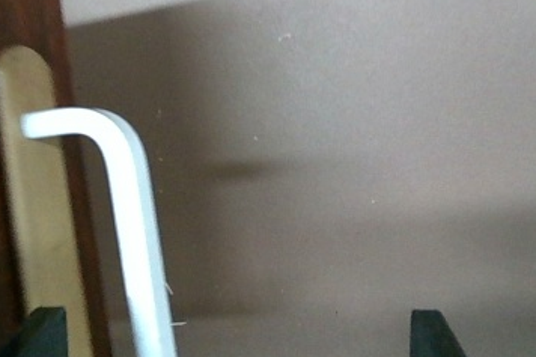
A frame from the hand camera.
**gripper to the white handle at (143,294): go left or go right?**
I'm going with left.

